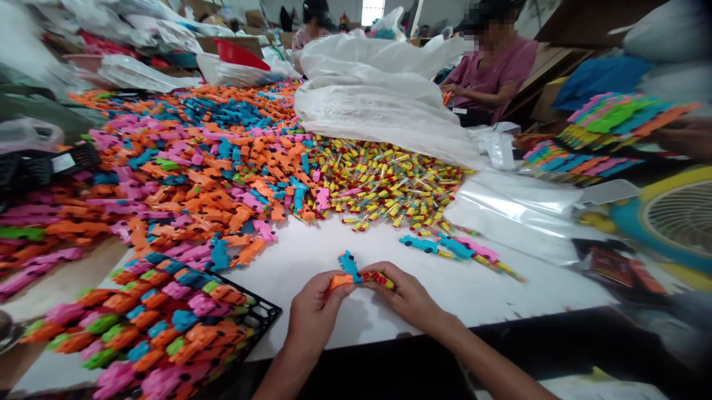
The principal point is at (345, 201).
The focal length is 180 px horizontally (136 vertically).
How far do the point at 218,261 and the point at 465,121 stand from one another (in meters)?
1.14

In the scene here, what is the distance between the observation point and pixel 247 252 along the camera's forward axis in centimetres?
35.1

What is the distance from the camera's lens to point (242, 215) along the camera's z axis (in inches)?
14.99

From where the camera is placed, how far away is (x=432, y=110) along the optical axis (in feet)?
1.94

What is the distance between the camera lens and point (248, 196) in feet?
1.35

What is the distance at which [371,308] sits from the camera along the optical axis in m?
0.29

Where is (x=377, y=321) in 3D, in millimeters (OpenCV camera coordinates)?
(51, 254, 283)

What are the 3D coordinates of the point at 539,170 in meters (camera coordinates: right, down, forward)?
(0.566, -0.122, 0.517)

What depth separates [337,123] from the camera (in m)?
0.46

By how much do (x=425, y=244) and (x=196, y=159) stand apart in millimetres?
579

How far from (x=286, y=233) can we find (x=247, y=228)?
88mm

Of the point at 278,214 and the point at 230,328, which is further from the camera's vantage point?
the point at 278,214

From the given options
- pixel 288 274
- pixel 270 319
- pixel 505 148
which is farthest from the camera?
pixel 505 148

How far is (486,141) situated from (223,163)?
940 mm

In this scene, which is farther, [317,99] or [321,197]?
[317,99]

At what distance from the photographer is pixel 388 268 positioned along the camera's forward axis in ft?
0.85

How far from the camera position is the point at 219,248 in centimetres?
34.0

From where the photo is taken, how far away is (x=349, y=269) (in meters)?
0.34

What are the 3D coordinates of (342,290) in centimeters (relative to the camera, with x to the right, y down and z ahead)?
(-0.4, 16.4, 24.8)

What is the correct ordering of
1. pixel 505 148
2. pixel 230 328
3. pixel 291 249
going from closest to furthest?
1. pixel 230 328
2. pixel 291 249
3. pixel 505 148

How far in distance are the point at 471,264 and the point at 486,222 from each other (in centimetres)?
14.7

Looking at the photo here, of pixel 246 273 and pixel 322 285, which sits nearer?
pixel 322 285

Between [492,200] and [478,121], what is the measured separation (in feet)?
2.21
